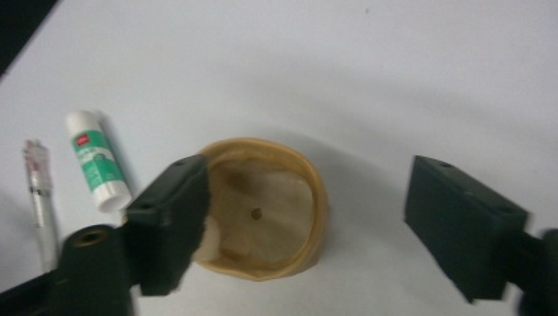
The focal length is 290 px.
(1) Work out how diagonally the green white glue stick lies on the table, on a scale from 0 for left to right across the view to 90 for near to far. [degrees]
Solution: 58
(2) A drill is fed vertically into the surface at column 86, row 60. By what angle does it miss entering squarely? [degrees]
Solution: 0
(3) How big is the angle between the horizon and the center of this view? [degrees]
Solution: 68
